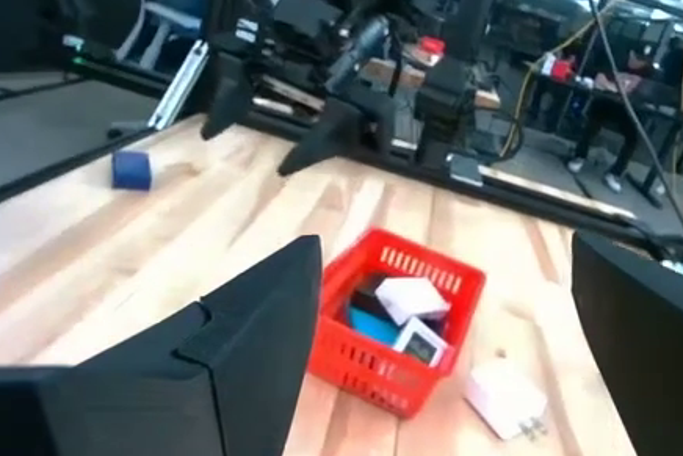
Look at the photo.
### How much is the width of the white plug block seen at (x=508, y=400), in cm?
4.3 cm

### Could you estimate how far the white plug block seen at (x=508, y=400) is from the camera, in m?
0.352 m

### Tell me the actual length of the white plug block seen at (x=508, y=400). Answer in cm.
6.6 cm

